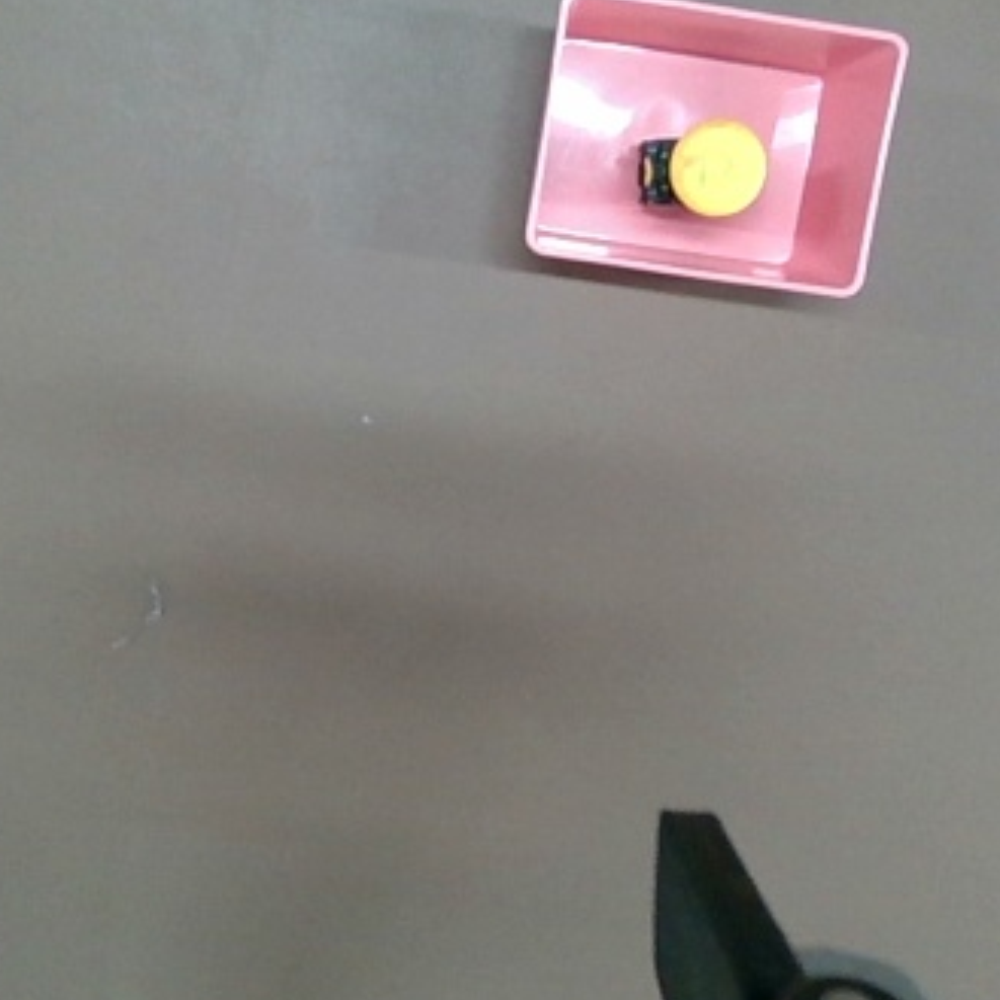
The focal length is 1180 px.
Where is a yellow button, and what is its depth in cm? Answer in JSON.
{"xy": [718, 165], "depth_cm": 45.5}
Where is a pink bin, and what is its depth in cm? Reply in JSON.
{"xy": [645, 65], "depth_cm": 54.6}
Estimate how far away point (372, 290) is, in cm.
56.1
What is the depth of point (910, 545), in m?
0.587
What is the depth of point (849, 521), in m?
0.584
